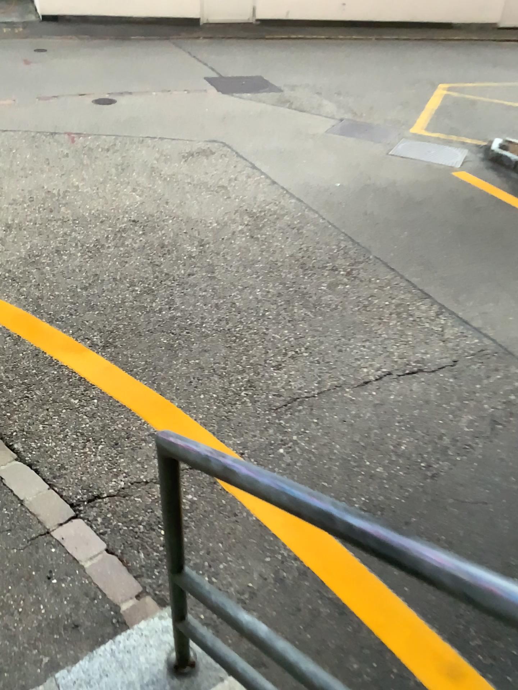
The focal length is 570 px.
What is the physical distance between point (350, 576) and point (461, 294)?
6.73 feet

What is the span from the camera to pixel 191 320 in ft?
10.3

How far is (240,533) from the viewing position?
81.9 inches

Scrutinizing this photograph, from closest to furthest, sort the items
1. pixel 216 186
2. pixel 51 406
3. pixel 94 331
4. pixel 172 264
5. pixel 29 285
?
pixel 51 406 < pixel 94 331 < pixel 29 285 < pixel 172 264 < pixel 216 186

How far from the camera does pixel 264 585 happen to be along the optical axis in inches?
74.6

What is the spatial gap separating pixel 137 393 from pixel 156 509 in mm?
586

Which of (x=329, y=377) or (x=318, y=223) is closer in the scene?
(x=329, y=377)

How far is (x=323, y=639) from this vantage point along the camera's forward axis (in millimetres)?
1752

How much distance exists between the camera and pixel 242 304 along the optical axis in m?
3.29

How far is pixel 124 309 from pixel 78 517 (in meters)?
1.39

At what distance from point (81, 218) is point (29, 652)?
10.0 feet

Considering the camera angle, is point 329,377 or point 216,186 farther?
point 216,186

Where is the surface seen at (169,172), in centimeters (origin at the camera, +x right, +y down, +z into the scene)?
(-75, -141, 486)

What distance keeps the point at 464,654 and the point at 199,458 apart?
1.43m

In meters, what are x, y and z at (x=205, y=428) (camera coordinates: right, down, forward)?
(-0.23, 0.40, 2.47)

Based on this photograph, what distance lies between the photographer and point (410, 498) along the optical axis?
223 centimetres

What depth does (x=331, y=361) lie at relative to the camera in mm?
2891

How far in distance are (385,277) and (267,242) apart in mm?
845

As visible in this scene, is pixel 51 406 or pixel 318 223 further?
pixel 318 223

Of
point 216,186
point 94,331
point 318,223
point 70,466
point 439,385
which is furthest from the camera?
point 216,186

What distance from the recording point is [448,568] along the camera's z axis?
0.60 metres

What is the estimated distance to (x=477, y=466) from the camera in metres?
2.34

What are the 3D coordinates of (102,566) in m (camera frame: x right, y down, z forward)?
(-0.53, 0.78, 1.94)
